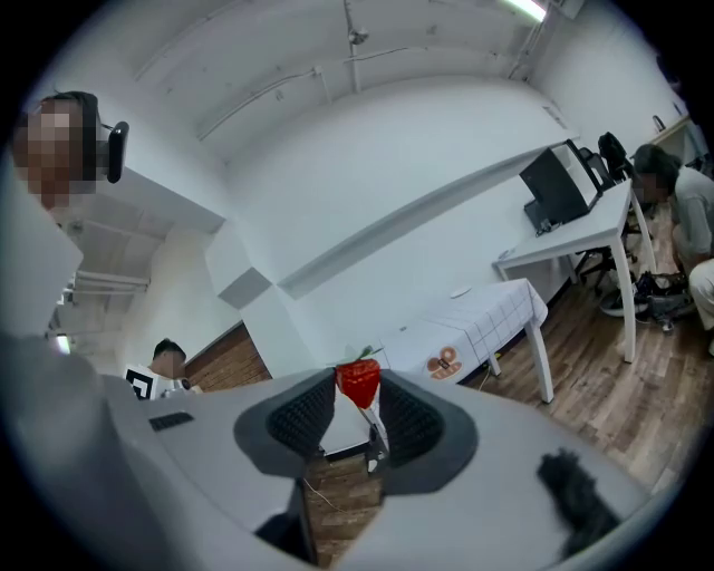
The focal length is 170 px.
<question>Work out whether the strawberry located at (359, 380) or the point at (415, 134) is the more distant one.</question>
<answer>the point at (415, 134)</answer>
<question>i need the depth for the point at (253, 154)</question>
<answer>1317 millimetres</answer>
<question>Depth estimate for the point at (286, 310), please.</question>
<answer>1132 millimetres</answer>
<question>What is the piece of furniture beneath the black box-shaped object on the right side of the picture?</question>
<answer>A white table.</answer>
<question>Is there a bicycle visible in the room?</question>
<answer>No, there is no bicycle in view.</answer>
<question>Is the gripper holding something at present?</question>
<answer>Yes, it is.</answer>
<question>If I'm looking through this camera, how far away is the point at (243, 357)?</question>
<answer>1362 millimetres</answer>
